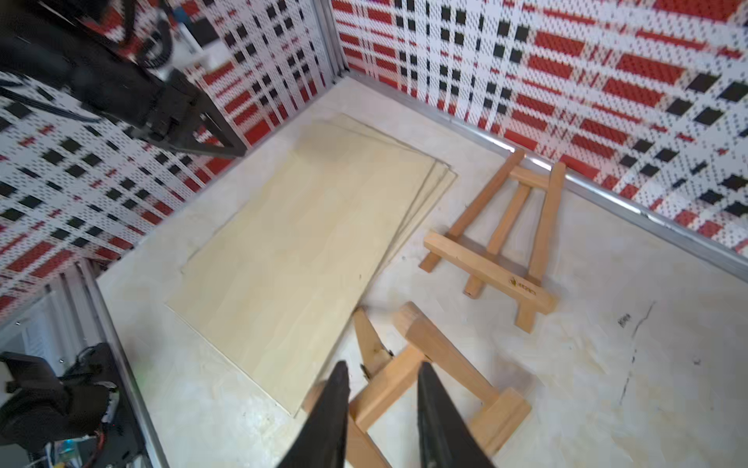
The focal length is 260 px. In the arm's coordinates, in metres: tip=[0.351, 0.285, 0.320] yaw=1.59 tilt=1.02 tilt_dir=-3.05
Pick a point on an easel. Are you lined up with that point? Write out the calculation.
Easel: pixel (393, 373)
Where the gripper would land, going straight down: (394, 391)
Error right in the picture ~ -0.001 m
Error up in the picture ~ 0.010 m
Picture right, in the arm's axes = (cos(yaw), sin(yaw)) = (cos(1.59), sin(1.59)) = (-0.019, 1.000)
Picture up, in the arm's axes = (-sin(yaw), cos(yaw)) = (-1.000, -0.019)
Move = error right * picture right + error up * picture up = -0.001 * (-0.019, 1.000) + 0.010 * (-1.000, -0.019) = (-0.010, -0.001) m
Target = tip + move = (0.351, 0.285) + (-0.010, -0.001) = (0.341, 0.284) m
Length of the move = sqrt((-0.010)**2 + (-0.001)**2) = 0.010 m
Lined up (within 0.02 m)? 0.010 < 0.02, so yes
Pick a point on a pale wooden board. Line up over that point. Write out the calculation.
Pale wooden board: pixel (276, 280)
Where the gripper would land, going straight down: (394, 391)
Error right in the picture ~ -0.209 m
Error up in the picture ~ 0.160 m
Picture right, in the arm's axes = (cos(yaw), sin(yaw)) = (cos(1.59), sin(1.59)) = (-0.019, 1.000)
Picture up, in the arm's axes = (-sin(yaw), cos(yaw)) = (-1.000, -0.019)
Move = error right * picture right + error up * picture up = -0.209 * (-0.019, 1.000) + 0.160 * (-1.000, -0.019) = (-0.156, -0.212) m
Target = tip + move = (0.351, 0.285) + (-0.156, -0.212) = (0.195, 0.073) m
Length of the move = sqrt((-0.156)**2 + (-0.212)**2) = 0.263 m
Lined up before the move (within 0.02 m)? 0.263 >= 0.02, so no
